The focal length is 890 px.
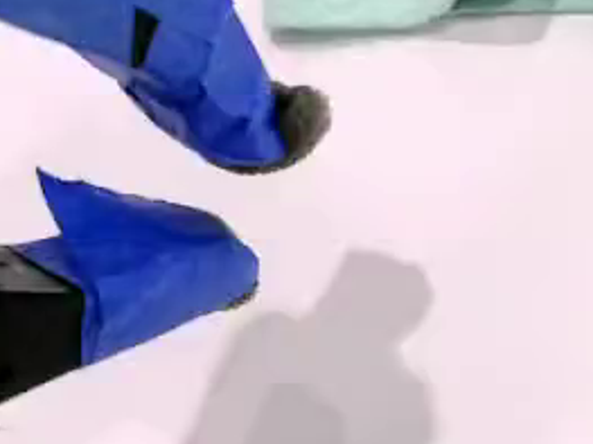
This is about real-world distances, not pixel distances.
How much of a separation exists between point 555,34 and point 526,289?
29mm

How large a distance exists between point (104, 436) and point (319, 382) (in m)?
0.041

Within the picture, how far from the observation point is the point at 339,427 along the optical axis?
109mm

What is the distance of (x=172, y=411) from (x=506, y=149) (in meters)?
0.059

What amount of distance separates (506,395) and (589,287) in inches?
0.58

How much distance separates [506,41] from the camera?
10.7 centimetres

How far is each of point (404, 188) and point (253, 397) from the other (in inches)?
1.36

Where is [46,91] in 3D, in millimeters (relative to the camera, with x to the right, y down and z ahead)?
(-44, -22, 158)

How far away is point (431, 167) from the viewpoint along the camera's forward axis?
10.9 cm

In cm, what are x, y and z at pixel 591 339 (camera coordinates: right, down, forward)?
(3.1, 1.2, 9.3)

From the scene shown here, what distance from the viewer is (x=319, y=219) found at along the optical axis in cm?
11.8

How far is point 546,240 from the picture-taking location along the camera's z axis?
0.099 meters

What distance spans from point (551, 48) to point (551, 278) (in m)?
0.026

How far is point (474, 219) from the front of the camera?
10.4cm

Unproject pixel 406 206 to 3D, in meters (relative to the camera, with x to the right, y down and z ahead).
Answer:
(0.013, -0.002, 0.110)

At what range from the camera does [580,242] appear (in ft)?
0.316

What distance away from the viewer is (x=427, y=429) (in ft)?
0.335

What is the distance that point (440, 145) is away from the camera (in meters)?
0.109
